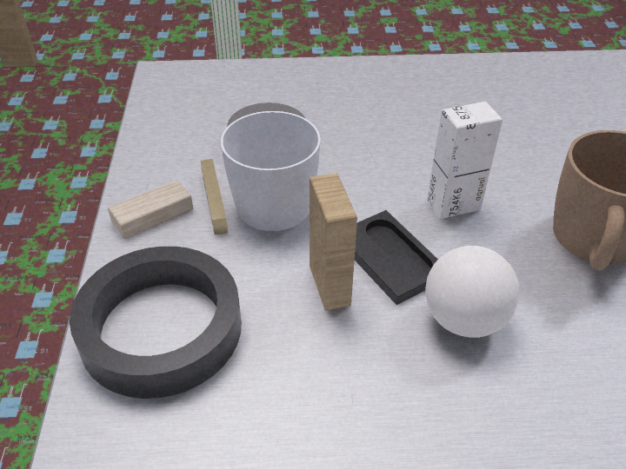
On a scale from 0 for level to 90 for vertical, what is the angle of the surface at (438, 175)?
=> ~90°
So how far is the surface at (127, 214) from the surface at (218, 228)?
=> ~67 mm
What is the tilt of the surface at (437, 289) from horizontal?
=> ~66°
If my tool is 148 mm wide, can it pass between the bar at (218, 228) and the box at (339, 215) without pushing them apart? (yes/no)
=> No
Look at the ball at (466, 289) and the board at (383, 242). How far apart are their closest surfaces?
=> ~11 mm
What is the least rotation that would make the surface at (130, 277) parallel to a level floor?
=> ~90°
